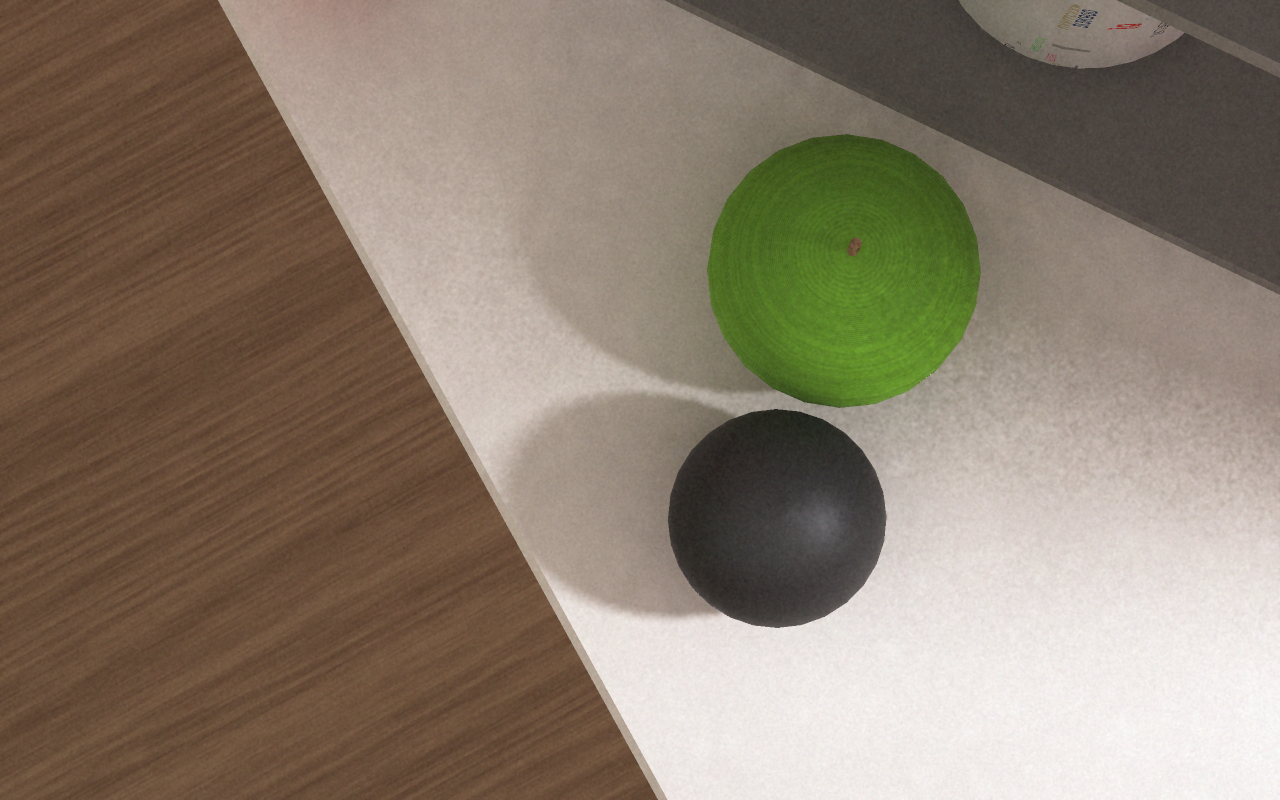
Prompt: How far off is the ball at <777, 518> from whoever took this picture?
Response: Around 635 millimetres

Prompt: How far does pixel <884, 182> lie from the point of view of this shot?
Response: Around 640 millimetres

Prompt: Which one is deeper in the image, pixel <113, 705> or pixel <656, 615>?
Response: Pixel <113, 705>

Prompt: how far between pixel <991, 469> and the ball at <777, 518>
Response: Around 75 millimetres

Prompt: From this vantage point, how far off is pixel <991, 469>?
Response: Around 687 millimetres

